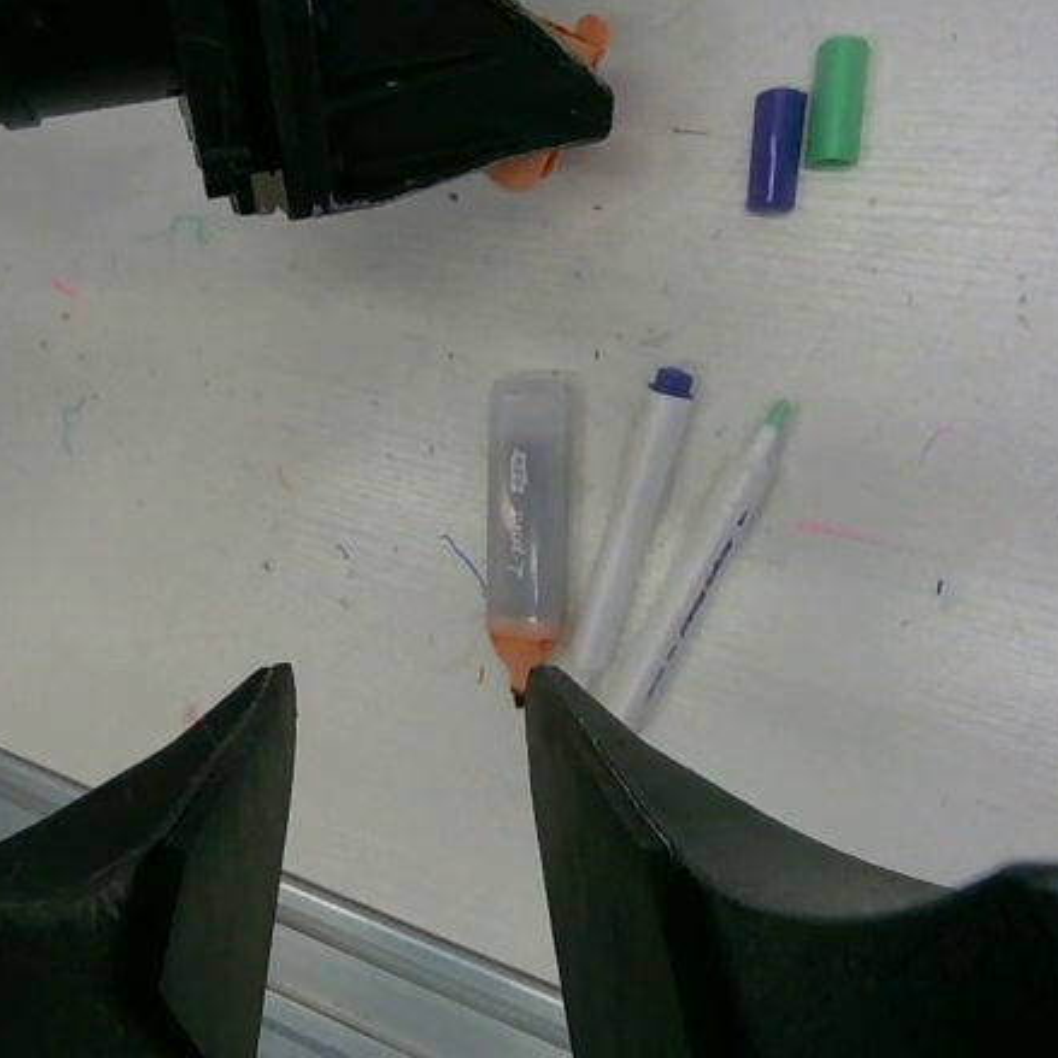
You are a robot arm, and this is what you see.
[request] Does the orange highlighter located at (529, 406) have a width larger than 1 centimetre?
[reply] yes
[request] Depth to the green cap located at (835, 140), please. Write numbers in words.
[reply] twenty-four centimetres
[request] What would the orange highlighter located at (529, 406) measure tip to tip? Write numbers in words.
[reply] ten centimetres
